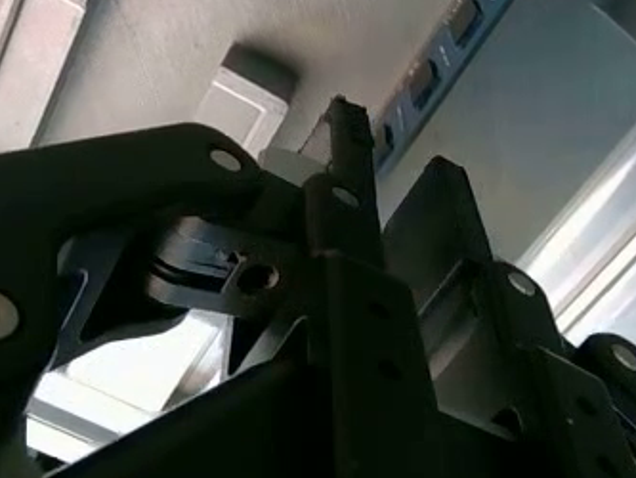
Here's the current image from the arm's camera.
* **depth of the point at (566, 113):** 17.5 cm.
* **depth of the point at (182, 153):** 11.3 cm.
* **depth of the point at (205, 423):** 7.7 cm.
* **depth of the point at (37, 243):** 8.5 cm.
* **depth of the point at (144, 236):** 10.3 cm.
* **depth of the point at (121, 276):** 10.6 cm.
